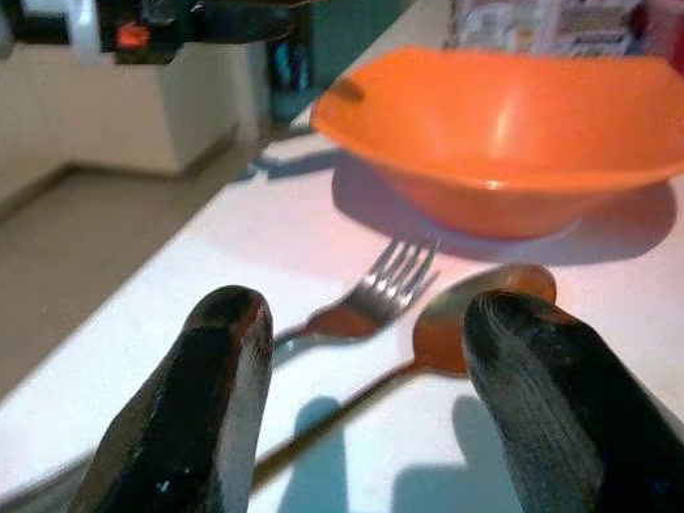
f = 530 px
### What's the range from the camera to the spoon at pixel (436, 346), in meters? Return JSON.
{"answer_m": 0.188}

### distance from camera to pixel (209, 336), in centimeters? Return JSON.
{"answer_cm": 8.0}

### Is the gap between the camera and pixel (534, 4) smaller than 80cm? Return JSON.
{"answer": true}

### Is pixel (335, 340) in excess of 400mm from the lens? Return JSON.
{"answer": false}

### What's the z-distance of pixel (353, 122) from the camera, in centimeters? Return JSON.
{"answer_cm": 27.5}

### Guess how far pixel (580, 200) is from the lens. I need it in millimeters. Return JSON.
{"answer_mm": 193}

